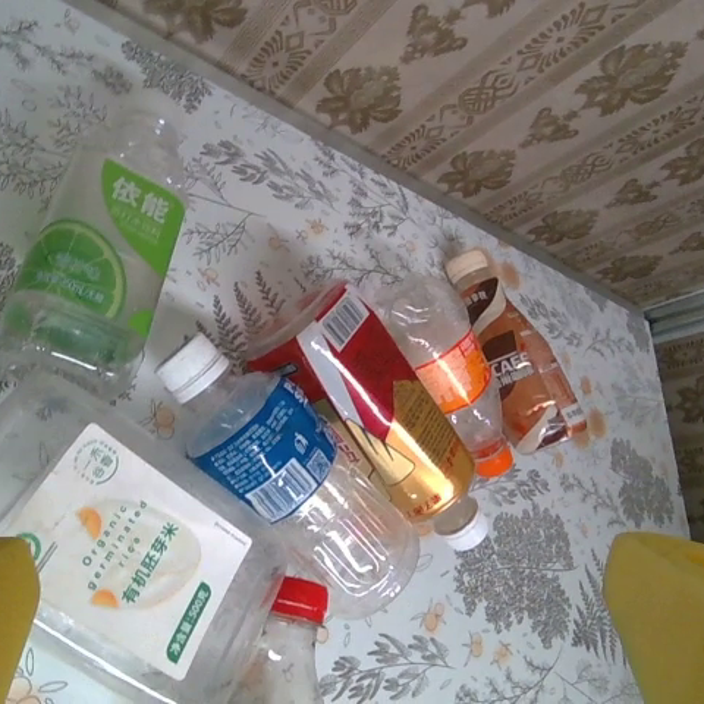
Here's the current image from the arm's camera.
To blur out the green-labelled bottle at (x=91, y=264) for privacy, which half of the image can stay sharp, right or left?
A) right B) left
A
To move the white-labelled bottle at (x=113, y=549) to the centre of the picture, should it be slid left or right?
A) left B) right
B
If the white-labelled bottle at (x=113, y=549) were moved to the other side of the blue-labelled bottle at (x=275, y=456), which way would it travel in the picture, left or right?
A) left B) right
B
When passing the green-labelled bottle at (x=91, y=264) over to the blue-labelled bottle at (x=275, y=456), does the object travel rightward in the photo?
A) yes B) no
A
